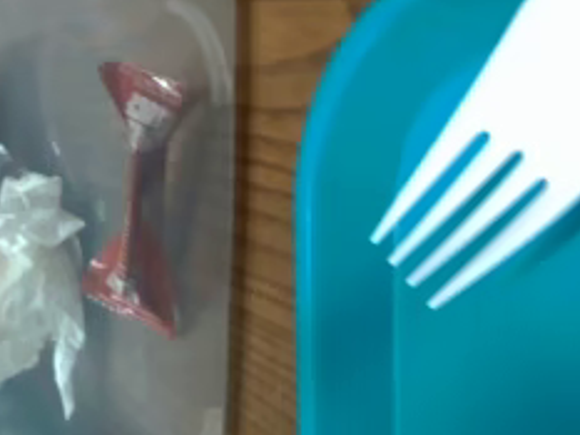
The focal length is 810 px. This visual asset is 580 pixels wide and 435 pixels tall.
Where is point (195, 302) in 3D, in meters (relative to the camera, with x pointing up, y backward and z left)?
(-0.022, -0.213, 0.025)

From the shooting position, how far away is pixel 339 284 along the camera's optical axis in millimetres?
175

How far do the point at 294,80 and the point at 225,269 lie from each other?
0.055m

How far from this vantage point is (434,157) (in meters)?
0.133

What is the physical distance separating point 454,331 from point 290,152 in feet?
0.212

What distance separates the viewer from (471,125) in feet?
0.424

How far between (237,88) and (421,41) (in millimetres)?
77

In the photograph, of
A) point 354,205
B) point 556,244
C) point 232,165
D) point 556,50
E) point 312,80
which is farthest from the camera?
point 232,165

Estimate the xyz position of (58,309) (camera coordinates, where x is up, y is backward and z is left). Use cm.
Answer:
(-2.1, -18.0, 5.3)

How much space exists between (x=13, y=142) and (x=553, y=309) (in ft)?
0.363

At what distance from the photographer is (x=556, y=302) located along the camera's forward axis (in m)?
0.147

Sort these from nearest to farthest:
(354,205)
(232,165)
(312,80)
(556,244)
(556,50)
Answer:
(556,50), (556,244), (354,205), (312,80), (232,165)

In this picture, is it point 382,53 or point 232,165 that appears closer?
point 382,53

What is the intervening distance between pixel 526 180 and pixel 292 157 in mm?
89

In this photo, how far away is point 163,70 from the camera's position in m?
0.194

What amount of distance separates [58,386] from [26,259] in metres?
0.032

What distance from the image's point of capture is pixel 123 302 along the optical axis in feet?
0.636

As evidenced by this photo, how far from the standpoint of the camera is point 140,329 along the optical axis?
19.9cm

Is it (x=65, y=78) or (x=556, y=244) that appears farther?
(x=65, y=78)

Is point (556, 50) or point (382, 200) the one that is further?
point (382, 200)

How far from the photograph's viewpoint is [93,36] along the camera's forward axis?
0.588 ft

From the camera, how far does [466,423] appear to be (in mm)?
166

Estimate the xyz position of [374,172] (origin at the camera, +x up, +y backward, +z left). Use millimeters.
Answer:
(9, -171, -17)
